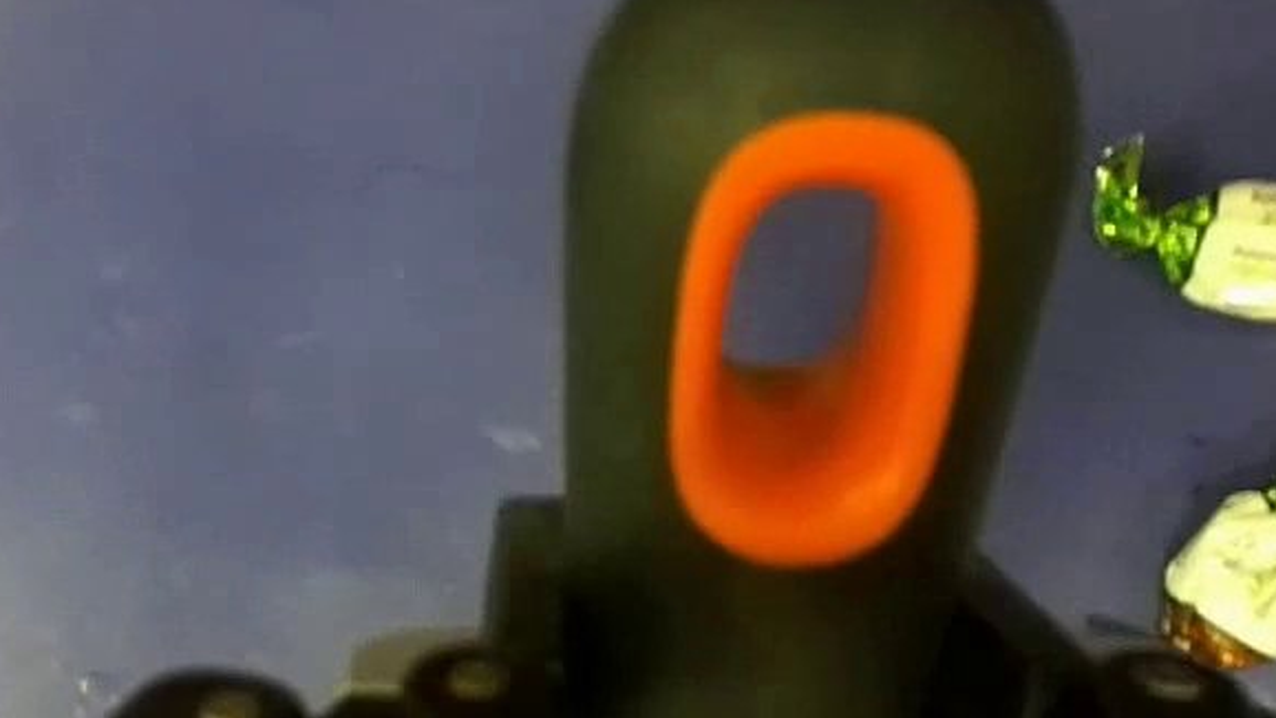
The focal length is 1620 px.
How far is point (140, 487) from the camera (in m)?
0.33
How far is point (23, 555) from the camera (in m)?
0.33
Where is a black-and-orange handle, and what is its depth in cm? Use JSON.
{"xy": [831, 51], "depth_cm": 11.1}
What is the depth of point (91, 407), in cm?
32.9
